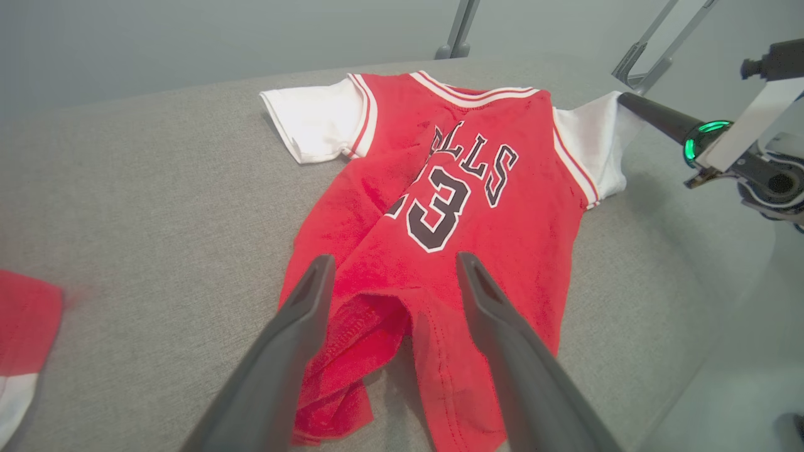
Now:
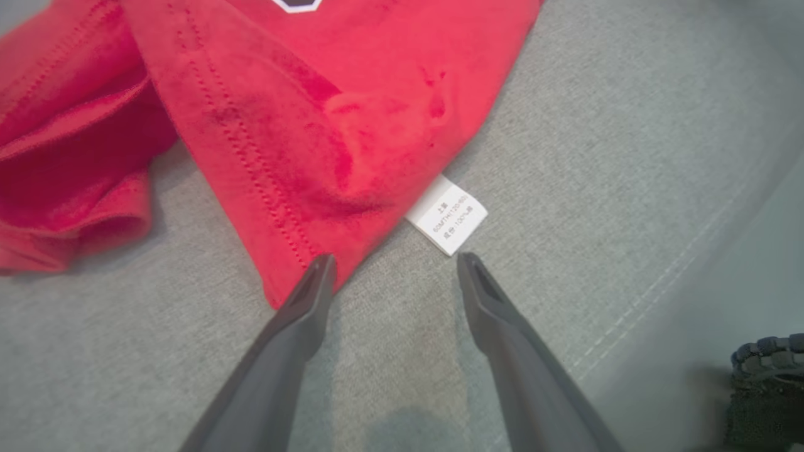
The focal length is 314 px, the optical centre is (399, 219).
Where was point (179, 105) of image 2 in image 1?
[424, 370]
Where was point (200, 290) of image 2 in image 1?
out of view
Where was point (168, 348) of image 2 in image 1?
out of view
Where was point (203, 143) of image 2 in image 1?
[426, 387]
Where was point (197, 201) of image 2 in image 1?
[388, 396]
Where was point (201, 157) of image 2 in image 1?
[422, 393]
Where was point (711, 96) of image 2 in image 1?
[669, 327]
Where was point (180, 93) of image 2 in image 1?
[427, 364]
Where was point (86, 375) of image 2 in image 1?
out of view
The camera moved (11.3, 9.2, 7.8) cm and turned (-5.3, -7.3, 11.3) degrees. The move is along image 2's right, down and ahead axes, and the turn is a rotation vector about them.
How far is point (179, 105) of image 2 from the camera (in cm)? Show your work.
Same point in image 1: (424, 370)
Lens distortion: small
Corrected for the turn = (424, 370) rotated by (5.3, 7.3, -11.3) degrees = (489, 327)
Parallax in x = 489 - 179 = 310 px
Pixels from centre = 489 - 399 = 90 px
Depth = (focal length × move right - pixels from centre × move ahead) / parallax = (314 × 11.3 - 90 × 7.8) / 310 = (3548.2 - 702) / 310 = 2846.2 / 310 = 9.2 cm
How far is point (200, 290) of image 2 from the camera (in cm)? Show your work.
Same point in image 1: out of view, so can't triangulate
Estimated depth ≈ 10.4 cm
